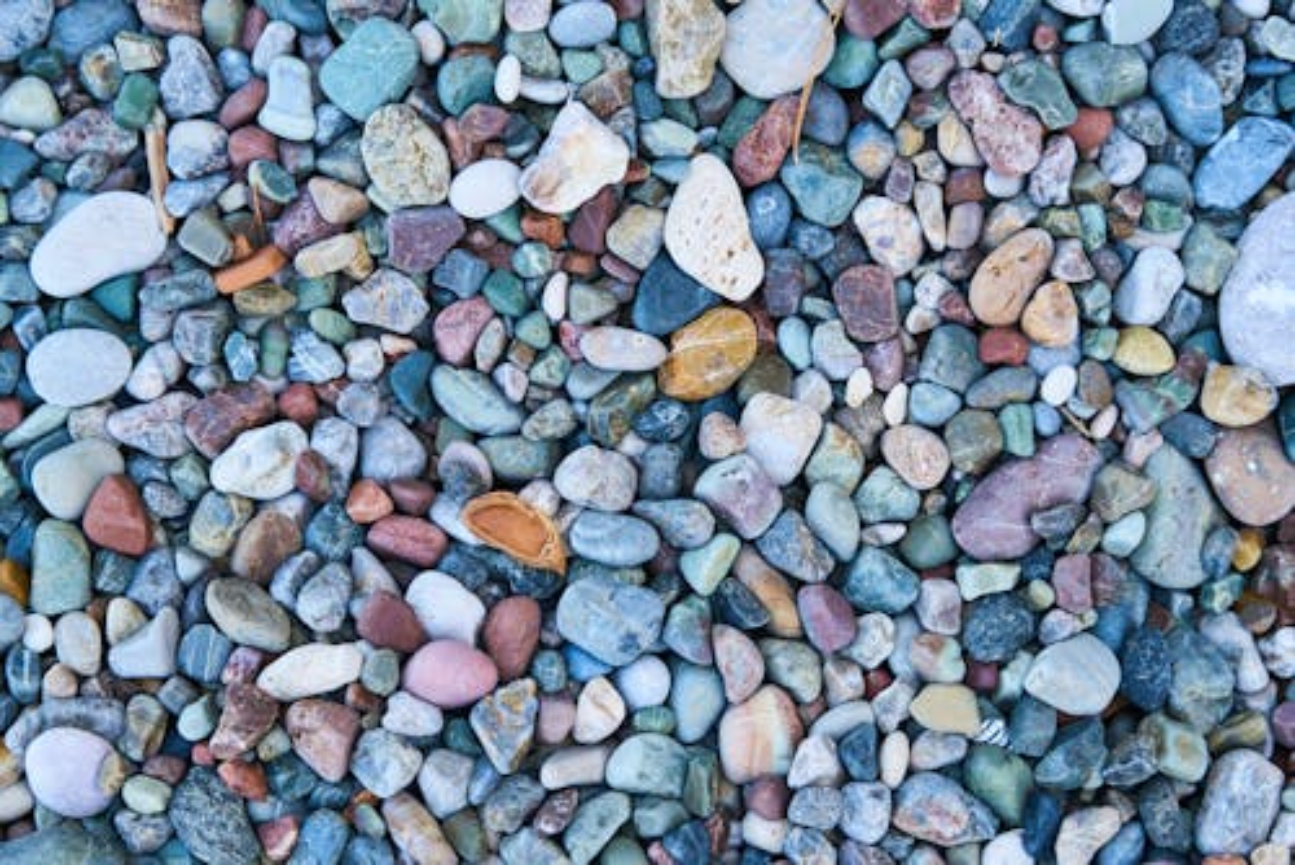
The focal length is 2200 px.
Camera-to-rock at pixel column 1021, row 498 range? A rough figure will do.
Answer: Maybe 0.77 meters.
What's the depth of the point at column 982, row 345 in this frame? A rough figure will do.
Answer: The camera is 0.78 meters from the point at column 982, row 345.
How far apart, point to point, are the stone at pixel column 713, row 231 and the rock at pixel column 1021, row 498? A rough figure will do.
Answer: Approximately 0.14 meters.
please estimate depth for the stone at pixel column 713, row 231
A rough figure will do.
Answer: Somewhere near 0.76 meters.
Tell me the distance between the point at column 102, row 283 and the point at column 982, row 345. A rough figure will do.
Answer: Just about 0.31 meters.
